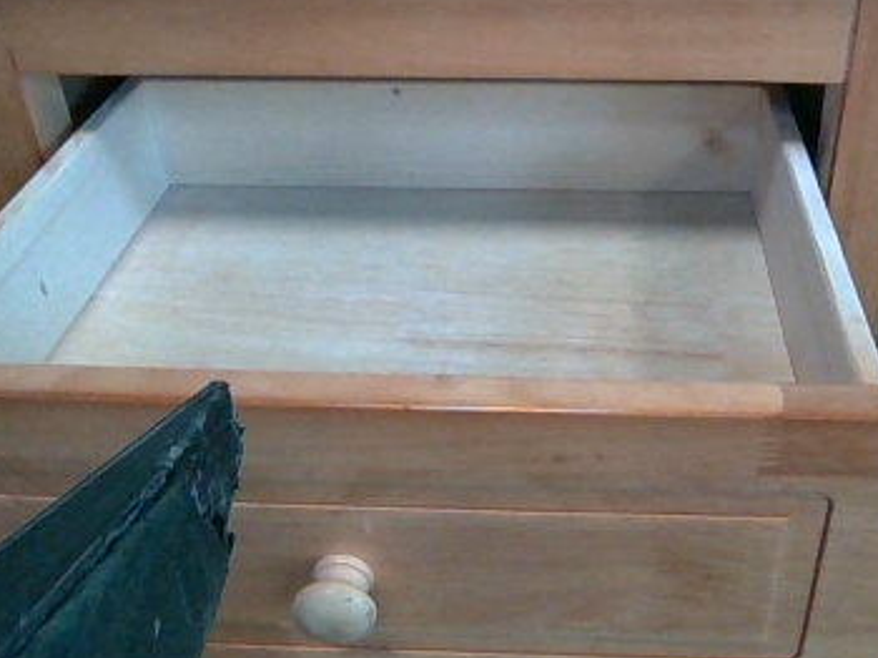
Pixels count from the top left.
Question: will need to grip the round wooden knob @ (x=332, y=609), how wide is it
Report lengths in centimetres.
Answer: 2.3 centimetres

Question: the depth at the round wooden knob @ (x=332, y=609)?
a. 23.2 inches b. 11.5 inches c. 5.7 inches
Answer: b

